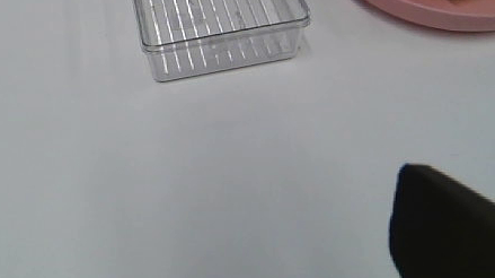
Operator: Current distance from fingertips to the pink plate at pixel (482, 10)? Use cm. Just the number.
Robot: 45
